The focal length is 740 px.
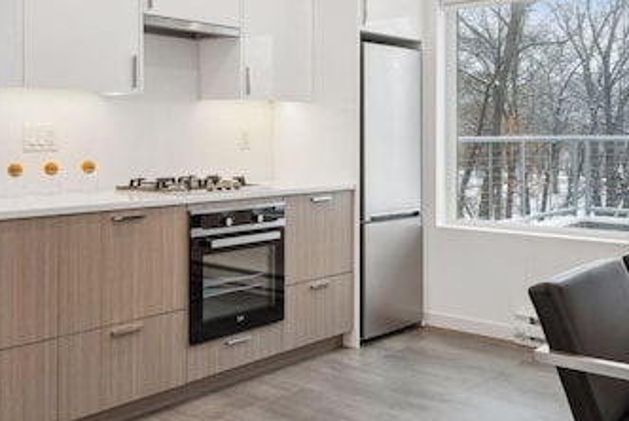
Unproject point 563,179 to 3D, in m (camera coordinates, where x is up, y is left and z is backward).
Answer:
(0.19, -1.46, -4.29)

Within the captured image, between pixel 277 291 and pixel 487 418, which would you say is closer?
pixel 487 418

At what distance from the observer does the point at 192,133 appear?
4.15m

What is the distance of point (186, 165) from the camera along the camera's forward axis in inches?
163

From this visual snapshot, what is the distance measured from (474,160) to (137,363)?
2.49m

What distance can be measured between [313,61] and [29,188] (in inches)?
70.1

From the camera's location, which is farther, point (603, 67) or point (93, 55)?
point (603, 67)

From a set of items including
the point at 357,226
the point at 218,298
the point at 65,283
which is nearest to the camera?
the point at 65,283

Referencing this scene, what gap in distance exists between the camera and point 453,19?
4.60 m

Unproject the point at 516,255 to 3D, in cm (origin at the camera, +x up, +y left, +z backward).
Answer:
(-25, -118, -432)

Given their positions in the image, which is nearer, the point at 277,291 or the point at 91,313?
the point at 91,313

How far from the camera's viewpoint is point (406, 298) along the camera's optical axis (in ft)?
15.1

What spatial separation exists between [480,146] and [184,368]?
91.2 inches

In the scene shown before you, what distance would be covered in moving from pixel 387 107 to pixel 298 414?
1890 millimetres

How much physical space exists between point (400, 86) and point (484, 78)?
56 cm

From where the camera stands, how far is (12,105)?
10.9 feet

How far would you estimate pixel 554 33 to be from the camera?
13.9 ft

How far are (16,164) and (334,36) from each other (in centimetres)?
188

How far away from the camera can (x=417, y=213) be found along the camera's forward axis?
4.65 meters

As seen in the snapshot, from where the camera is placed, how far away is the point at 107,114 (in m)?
3.72

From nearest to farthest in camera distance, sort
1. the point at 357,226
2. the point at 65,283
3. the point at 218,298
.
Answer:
the point at 65,283 < the point at 218,298 < the point at 357,226

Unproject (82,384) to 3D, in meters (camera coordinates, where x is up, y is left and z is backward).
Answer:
(-0.68, 0.91, -2.99)

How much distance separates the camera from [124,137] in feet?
12.5
